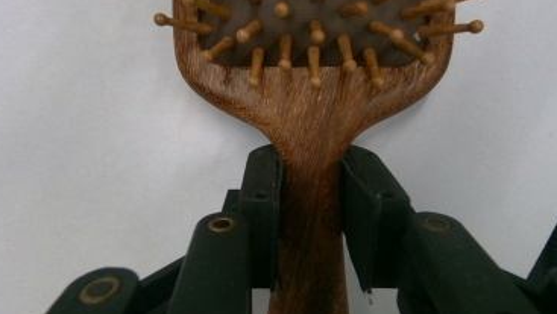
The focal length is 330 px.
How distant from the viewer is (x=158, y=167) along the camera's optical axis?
0.356ft

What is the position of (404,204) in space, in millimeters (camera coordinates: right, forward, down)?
(26, 67, 10)

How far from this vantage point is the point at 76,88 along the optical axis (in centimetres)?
10.8

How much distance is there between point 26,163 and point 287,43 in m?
0.10

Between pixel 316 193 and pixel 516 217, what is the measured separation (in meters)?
0.07

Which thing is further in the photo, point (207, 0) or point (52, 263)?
point (52, 263)

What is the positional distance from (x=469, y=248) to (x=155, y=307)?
6.0 cm

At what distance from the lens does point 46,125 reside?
10.8cm

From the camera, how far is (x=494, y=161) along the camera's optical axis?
107mm

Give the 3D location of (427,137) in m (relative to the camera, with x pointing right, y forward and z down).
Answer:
(0.048, 0.107, -0.006)

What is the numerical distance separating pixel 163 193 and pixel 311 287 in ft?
0.19

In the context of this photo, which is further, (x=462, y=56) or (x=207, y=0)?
(x=462, y=56)

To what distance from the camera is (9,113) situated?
0.355 ft

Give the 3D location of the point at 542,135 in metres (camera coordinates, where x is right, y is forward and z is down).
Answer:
(0.086, 0.107, -0.007)

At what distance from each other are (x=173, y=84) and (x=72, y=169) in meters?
0.04

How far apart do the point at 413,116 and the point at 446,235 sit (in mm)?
54

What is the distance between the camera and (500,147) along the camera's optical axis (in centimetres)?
10.7

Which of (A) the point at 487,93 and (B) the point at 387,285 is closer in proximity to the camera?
(B) the point at 387,285

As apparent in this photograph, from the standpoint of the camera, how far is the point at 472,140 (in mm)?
107

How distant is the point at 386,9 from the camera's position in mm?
77

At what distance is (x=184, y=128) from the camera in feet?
0.35
